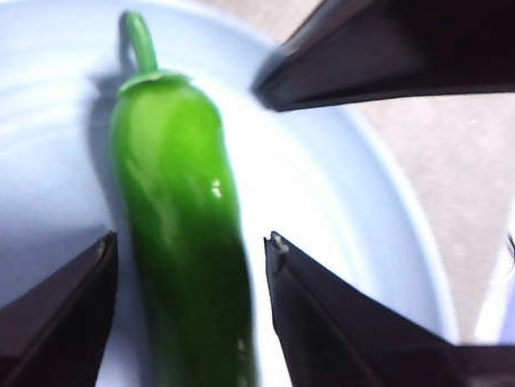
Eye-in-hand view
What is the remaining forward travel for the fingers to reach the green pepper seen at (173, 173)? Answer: 0.8 centimeters
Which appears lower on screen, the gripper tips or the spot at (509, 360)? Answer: the spot at (509, 360)
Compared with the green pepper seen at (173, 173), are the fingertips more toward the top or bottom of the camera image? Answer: bottom
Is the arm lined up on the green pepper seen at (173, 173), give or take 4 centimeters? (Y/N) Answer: Y
